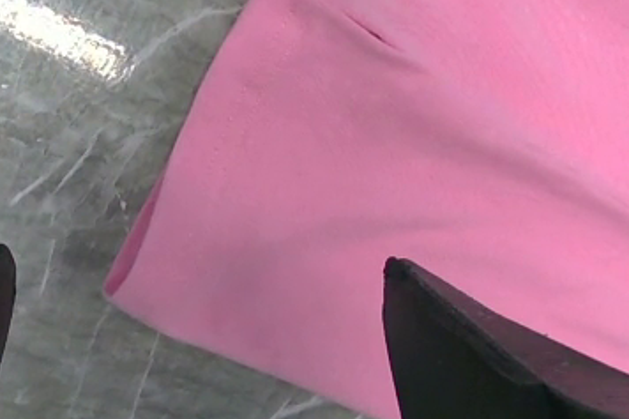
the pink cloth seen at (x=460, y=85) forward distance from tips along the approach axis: 12.8 centimetres
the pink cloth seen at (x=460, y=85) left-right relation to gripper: right
